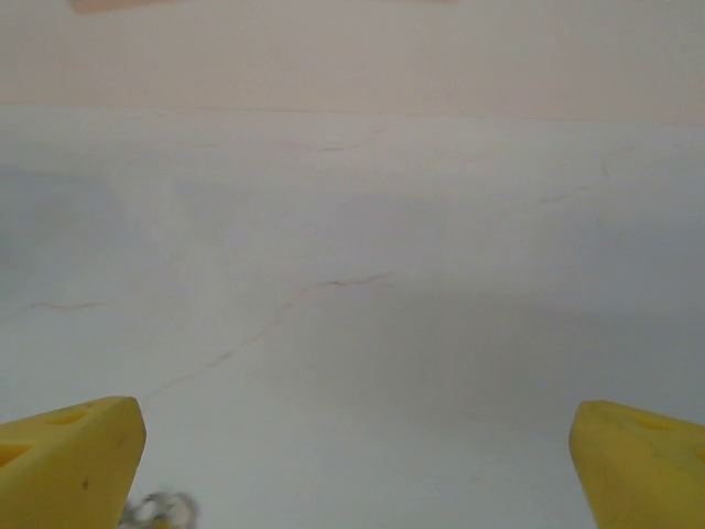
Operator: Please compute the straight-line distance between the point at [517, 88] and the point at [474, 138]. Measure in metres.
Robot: 0.059 m
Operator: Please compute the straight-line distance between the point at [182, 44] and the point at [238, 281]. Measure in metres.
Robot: 0.291 m
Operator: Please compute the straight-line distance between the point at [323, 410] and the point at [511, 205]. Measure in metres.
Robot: 0.229 m
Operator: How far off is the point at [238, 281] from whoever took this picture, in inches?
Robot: 13.8 in
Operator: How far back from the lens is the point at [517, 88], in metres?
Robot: 0.411 m
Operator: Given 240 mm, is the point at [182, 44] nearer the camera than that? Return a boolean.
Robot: False
